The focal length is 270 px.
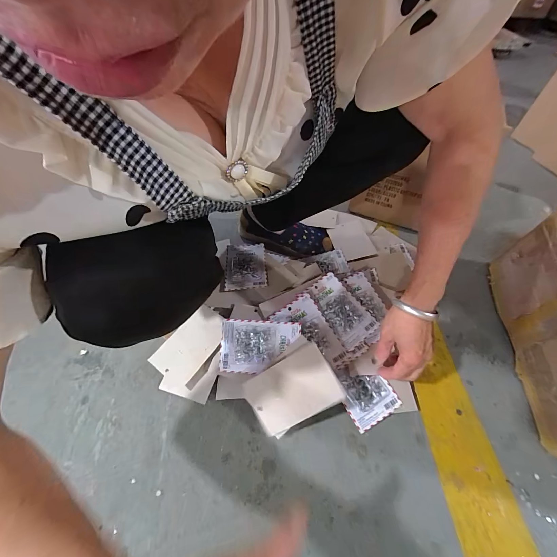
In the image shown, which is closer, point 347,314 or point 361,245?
point 347,314

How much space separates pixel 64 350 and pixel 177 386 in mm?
216

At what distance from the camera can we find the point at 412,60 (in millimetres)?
206

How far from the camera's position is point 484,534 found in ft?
1.12

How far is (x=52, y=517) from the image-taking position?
186 mm

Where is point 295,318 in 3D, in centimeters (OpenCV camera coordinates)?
(2.8, 6.7, 45.1)

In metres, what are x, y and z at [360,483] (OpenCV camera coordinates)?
(0.111, 0.278, 0.367)

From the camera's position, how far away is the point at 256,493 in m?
0.35

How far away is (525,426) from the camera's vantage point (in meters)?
0.42

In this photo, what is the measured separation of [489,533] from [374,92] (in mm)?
531

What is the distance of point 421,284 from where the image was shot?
0.33 m

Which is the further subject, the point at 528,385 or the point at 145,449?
the point at 528,385

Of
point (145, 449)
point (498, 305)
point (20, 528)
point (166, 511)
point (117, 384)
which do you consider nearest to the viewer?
point (20, 528)

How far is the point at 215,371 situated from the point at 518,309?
54.3cm

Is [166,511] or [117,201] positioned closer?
[117,201]

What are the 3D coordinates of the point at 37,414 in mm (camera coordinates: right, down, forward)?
(-358, 202, 400)

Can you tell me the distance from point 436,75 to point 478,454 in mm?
489

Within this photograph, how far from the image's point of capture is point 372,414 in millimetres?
413

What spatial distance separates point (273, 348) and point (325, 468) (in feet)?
0.58

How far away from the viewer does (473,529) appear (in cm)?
34.2

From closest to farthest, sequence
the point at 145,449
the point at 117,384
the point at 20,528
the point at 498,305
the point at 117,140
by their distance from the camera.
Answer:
the point at 117,140 < the point at 20,528 < the point at 145,449 < the point at 117,384 < the point at 498,305

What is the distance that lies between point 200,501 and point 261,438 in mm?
104

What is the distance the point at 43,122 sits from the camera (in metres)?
0.13
